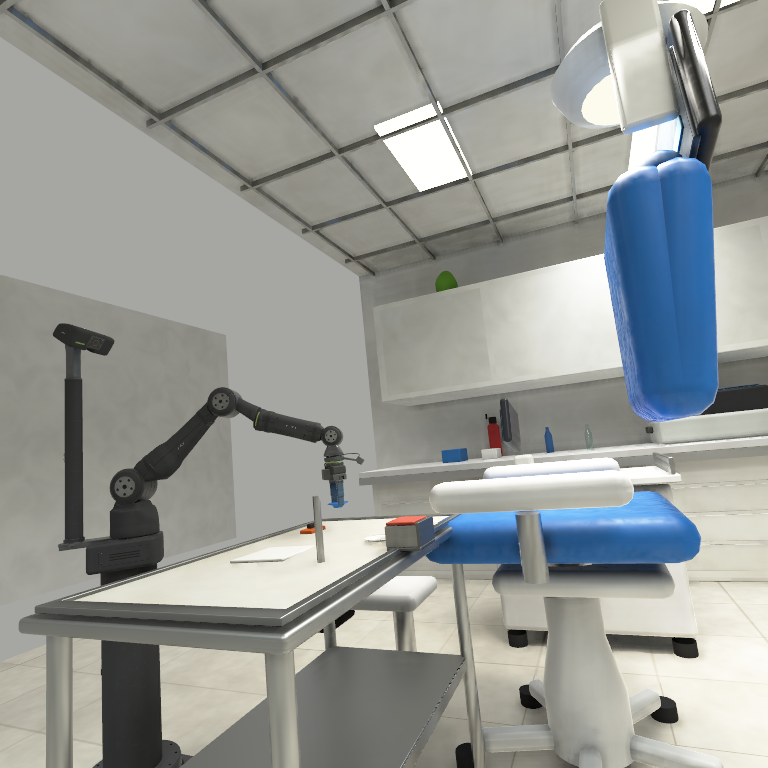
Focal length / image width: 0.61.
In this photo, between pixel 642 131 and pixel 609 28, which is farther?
pixel 642 131

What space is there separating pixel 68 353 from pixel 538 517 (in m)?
1.62

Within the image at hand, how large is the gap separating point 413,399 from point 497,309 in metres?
1.17

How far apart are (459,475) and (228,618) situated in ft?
10.54

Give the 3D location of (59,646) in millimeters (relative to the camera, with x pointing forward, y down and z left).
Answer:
(926, 504, 623)

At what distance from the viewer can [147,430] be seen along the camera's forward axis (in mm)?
6303

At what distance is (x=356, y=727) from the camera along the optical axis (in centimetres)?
123.5

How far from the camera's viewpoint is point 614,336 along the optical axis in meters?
3.94

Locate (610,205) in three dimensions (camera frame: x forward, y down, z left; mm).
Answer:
(1442, -534, -677)

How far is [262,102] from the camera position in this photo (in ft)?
9.43

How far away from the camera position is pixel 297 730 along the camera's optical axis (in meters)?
0.73

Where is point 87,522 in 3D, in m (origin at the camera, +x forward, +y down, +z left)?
(5.399, 1.550, 3.319)

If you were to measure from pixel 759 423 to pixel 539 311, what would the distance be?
1765 millimetres

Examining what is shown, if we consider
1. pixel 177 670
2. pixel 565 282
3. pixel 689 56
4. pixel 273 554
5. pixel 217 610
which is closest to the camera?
pixel 217 610

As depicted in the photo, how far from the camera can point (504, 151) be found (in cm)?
359.5

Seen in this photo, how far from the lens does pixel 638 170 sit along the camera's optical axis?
138.1cm

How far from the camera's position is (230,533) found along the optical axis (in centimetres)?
740.2

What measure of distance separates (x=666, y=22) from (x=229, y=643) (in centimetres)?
206.8

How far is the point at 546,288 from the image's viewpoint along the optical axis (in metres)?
4.19

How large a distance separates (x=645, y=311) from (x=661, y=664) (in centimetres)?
174.1

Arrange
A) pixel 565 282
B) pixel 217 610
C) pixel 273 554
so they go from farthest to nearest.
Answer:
pixel 565 282, pixel 273 554, pixel 217 610

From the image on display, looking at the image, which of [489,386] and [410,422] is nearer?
[489,386]

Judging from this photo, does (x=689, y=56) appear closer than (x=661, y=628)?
Yes
